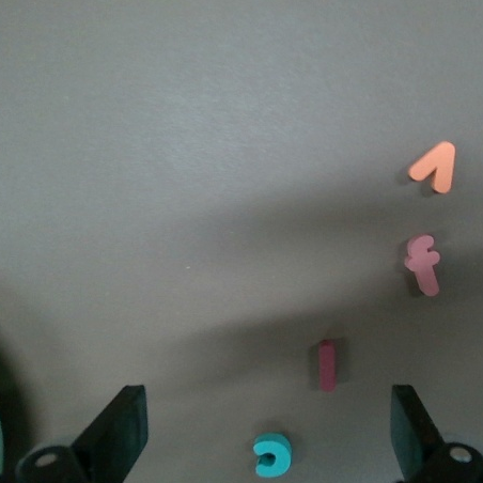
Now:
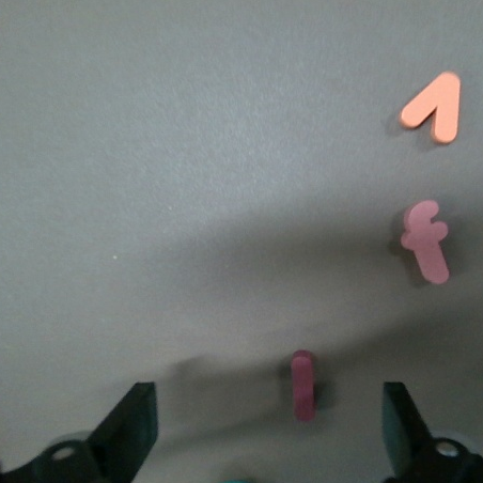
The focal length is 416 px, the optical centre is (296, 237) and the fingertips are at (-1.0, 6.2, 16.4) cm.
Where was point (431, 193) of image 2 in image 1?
[428, 228]
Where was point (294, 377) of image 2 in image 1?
[320, 361]
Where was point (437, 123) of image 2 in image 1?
[436, 178]
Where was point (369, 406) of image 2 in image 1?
[375, 382]
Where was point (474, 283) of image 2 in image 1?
[457, 296]
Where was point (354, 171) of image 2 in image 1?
[371, 208]
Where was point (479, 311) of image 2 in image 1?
[460, 316]
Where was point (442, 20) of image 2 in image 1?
[444, 100]
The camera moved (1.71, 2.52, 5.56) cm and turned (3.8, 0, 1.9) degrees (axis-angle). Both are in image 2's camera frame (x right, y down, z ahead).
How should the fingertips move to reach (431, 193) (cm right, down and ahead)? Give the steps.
Same point in image 1: (428, 228)
Lens distortion: small
Corrected for the turn = (428, 228) rotated by (-3.8, 0, -1.9) degrees = (428, 251)
Parallax in y = 251 - 193 = 58 px
Pixels from centre = 251 - 237 = 14 px
Depth = (focal length · move down - pixels from centre · move ahead) / parallax = (416 · 2.52 - 14 · 5.56) / 58 = (1048.32 - 77.84) / 58 = 970.48 / 58 = 16.7 cm
Right of the camera = (x - centre x) · depth / focal length = (431 - 296) · 16.7 / 416 = 5.4 cm
Down from the camera = (y - centre y) · depth / focal length = (193 - 237) · 16.7 / 416 = -1.8 cm
From the fingertips = (right, down, depth) - fingertips = (5.4, -1.8, 16.7) - (-1.0, 6.2, 16.4) = (6.4, -8.0, 0.3) cm
If I closed now, would that point be between the fingertips? no
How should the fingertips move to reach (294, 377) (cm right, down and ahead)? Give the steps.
Same point in image 1: (320, 361)
Lens distortion: small
Corrected for the turn = (320, 361) rotated by (-3.8, 0, -1.9) degrees = (325, 391)
Parallax in x = 325 - 294 = 31 px
Pixels from centre = 325 - 296 = 29 px
Depth = (focal length · move right - pixels from centre · move ahead) / parallax = (416 · 1.71 - 29 · 5.56) / 31 = (711.36 - 161.24) / 31 = 550.12 / 31 = 17.7 cm
Right of the camera = (x - centre x) · depth / focal length = (294 - 296) · 17.7 / 416 = -0.1 cm
Down from the camera = (y - centre y) · depth / focal length = (377 - 237) · 17.7 / 416 = 6.0 cm
From the fingertips = (right, down, depth) - fingertips = (-0.1, 6.0, 17.7) - (-1.0, 6.2, 16.4) = (0.9, -0.2, 1.3) cm
If I closed now, would that point be between the fingertips? maybe
